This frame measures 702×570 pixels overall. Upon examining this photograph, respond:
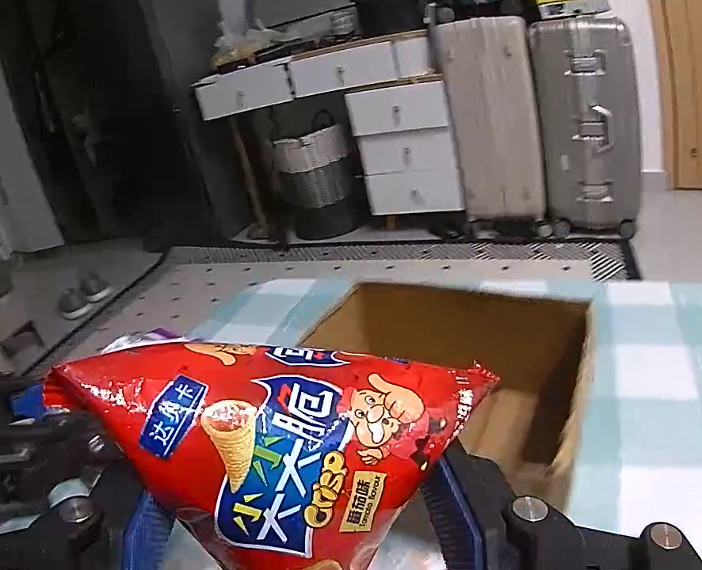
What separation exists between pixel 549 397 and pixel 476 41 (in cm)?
135.4

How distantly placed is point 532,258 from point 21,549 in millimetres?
1622

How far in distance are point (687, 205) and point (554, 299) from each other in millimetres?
1805

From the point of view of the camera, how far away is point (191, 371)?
0.294 feet

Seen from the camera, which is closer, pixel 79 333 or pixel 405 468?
pixel 405 468

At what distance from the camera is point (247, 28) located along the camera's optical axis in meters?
1.930

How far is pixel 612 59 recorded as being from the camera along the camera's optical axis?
48.44 inches

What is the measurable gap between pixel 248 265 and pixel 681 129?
6.250ft

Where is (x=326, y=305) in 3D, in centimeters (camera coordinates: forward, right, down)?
(57.1, -2.8, 2.5)

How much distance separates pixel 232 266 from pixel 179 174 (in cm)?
46.4

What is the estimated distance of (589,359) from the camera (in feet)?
0.873

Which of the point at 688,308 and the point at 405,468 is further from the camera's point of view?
the point at 688,308

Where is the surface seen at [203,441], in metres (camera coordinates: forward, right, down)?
(0.081, -0.026, 0.028)

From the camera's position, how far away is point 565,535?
69 millimetres

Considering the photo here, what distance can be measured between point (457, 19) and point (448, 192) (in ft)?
2.020

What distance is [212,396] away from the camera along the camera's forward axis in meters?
0.086

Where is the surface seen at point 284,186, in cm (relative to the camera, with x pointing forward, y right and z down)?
(196.2, -27.0, -40.6)

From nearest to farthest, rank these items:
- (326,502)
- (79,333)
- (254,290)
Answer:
(326,502) < (254,290) < (79,333)

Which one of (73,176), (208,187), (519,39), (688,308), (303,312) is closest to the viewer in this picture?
(688,308)

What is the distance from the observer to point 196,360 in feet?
0.302

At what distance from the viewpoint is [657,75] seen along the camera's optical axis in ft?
5.065

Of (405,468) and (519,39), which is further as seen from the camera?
(519,39)

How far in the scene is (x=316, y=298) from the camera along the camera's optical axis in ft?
1.950
